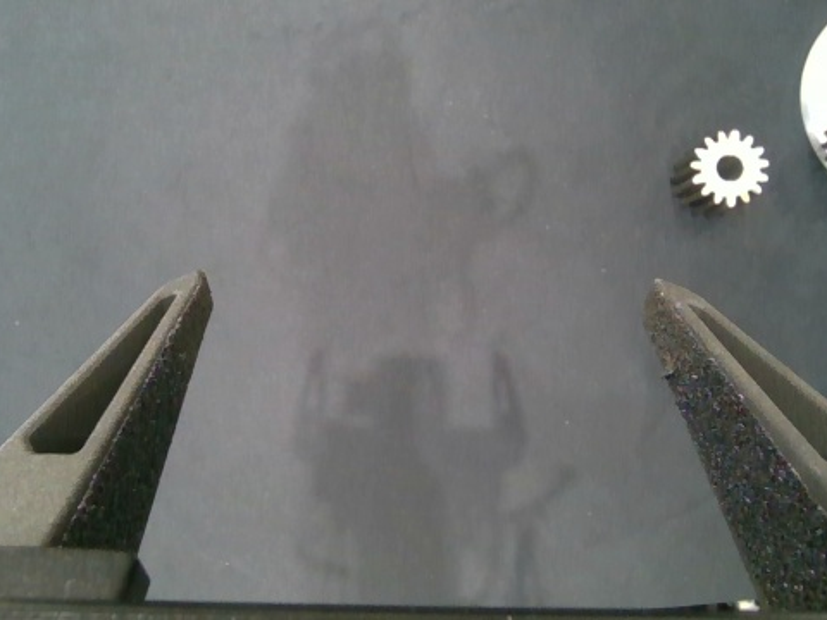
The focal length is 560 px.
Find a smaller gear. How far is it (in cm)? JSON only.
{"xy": [719, 178], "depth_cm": 30.9}
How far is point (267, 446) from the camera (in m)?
0.34
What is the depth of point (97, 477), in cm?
7.4
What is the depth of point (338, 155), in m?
0.34
